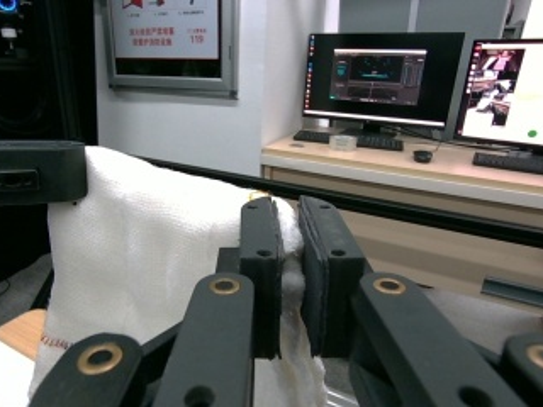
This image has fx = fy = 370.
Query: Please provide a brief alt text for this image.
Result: Robot gripper holding cloth near a desk
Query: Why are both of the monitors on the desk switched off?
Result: The monitors are not switched off; both of their screens are lit.
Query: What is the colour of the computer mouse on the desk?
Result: Black
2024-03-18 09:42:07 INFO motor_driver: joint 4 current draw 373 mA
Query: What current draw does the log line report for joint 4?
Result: The log line reports a current draw of 373 mA for joint 4.
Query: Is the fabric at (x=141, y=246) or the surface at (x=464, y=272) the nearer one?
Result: the fabric at (x=141, y=246)
